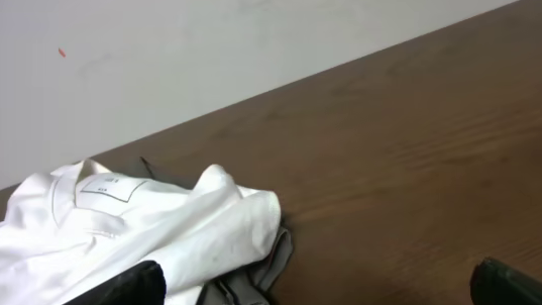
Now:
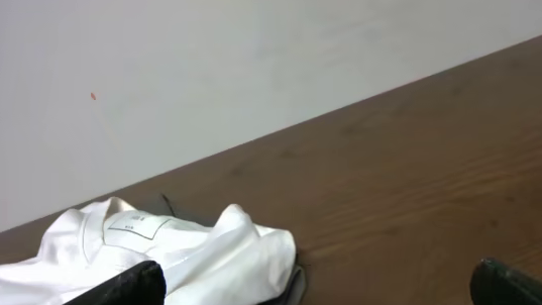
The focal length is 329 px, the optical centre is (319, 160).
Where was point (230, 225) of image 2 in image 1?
[211, 186]
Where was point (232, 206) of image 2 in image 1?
[213, 166]
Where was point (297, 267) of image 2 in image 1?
[282, 229]
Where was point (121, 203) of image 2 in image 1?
[95, 165]
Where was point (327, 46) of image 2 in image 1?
[316, 1]
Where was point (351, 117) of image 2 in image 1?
[341, 78]
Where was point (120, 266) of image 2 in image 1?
[92, 229]
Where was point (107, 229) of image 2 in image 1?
[79, 192]
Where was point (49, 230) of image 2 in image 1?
[15, 194]
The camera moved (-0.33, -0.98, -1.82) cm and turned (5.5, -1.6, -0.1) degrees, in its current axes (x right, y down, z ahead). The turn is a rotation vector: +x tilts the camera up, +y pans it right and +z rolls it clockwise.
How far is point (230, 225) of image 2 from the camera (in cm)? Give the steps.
Same point in image 1: (211, 186)
Lens distortion: small
Corrected for the turn = (211, 186) rotated by (-5.5, 1.6, 0.1) degrees = (220, 218)
Disparity in x = 220 - 230 = -10 px
Pixels from centre = 220 - 319 = -99 px
Depth = (focal length · move right - pixels from centre · move ahead) / disparity = (329 · (-0.33) - (-99) · (-1.82)) / (-10) = (-108.57 - 180.18) / (-10) = -288.75 / (-10) = 28.9 cm
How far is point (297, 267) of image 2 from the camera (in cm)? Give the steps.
Same point in image 1: (282, 229)
Lens distortion: small
Corrected for the turn = (282, 229) rotated by (-5.5, 1.6, 0.1) degrees = (290, 262)
Disparity in x = 290 - 297 = -7 px, too small to triangulate
Depth by eye ≈ 31.5 cm
